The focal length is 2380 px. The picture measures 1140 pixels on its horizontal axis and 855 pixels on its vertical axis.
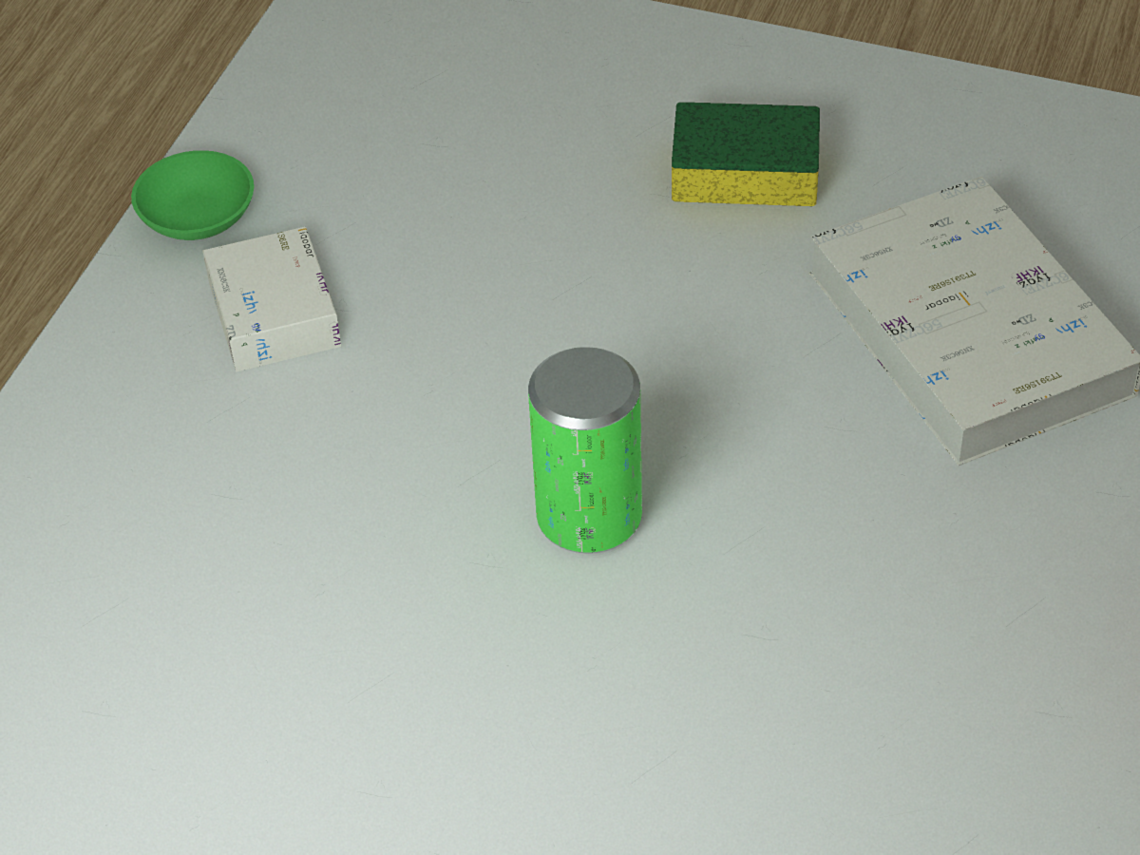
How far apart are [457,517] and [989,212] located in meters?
0.425

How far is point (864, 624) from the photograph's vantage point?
1422 millimetres

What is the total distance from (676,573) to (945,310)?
26.2 centimetres

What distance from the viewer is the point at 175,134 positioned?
271.6 centimetres

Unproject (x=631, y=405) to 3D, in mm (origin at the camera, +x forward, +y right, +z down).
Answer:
(1385, 36, -13)

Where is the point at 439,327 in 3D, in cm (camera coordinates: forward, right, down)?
(160.0, -8.8, -6.7)

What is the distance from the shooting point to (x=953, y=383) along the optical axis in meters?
1.504

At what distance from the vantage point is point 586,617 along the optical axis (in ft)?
4.698

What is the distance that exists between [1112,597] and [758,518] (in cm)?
22.0

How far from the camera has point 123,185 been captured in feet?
8.726

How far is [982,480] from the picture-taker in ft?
4.904

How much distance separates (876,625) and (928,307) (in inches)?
9.47

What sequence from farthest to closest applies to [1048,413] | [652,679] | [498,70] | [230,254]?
[498,70] → [230,254] → [1048,413] → [652,679]

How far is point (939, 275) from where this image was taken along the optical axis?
156.9 centimetres

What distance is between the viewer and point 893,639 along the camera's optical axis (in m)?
1.413

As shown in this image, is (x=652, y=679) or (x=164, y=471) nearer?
(x=652, y=679)
